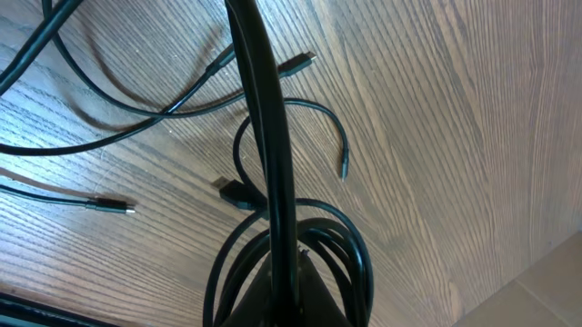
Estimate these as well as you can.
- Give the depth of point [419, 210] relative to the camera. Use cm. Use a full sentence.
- Measured from the camera, point [419, 210] is 43.6 cm away.
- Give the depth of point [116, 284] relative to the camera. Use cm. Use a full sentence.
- Measured from the camera, point [116, 284] is 29.7 cm away.
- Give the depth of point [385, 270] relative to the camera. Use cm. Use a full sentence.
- Measured from the camera, point [385, 270] is 48.9 cm away.
